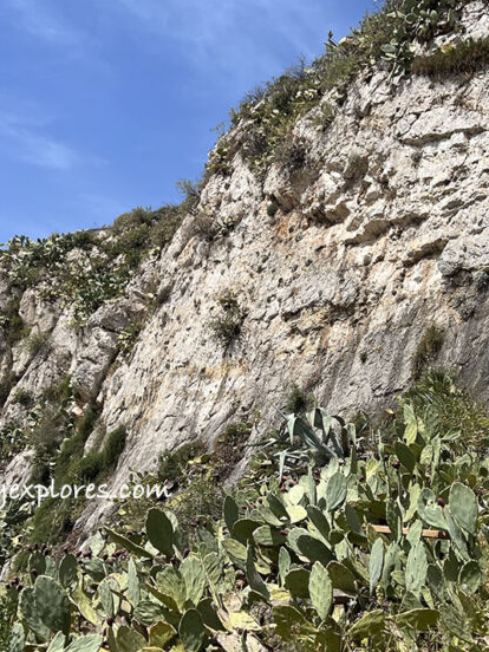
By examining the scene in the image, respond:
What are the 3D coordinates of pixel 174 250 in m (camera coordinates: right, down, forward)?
(-1.44, -1.54, 15.59)

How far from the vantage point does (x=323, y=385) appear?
31.7ft

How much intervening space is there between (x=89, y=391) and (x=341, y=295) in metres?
8.17

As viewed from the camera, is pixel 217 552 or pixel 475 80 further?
pixel 475 80

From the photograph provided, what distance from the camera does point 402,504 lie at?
328 centimetres

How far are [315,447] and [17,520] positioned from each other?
36.5 ft

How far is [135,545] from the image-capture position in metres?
3.61

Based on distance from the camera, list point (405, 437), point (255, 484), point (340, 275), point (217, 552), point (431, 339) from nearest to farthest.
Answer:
point (217, 552)
point (405, 437)
point (255, 484)
point (431, 339)
point (340, 275)

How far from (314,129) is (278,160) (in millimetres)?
841

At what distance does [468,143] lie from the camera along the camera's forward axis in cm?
949

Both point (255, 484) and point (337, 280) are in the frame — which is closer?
point (255, 484)

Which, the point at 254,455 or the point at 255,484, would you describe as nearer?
the point at 255,484

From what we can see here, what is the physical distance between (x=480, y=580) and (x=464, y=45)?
928 cm

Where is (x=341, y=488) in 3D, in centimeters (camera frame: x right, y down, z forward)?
(44, 73, 323)

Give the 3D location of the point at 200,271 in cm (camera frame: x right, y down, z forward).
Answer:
(-80, -99, 1375)

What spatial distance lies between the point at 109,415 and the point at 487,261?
865 cm

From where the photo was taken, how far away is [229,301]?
12201 mm

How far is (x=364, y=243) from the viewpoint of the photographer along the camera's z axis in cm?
1033

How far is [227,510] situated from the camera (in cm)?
326

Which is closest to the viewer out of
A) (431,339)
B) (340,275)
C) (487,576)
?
(487,576)

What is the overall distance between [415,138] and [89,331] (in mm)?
10428

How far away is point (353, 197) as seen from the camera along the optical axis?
35.1ft

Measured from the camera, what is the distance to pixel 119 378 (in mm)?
15174
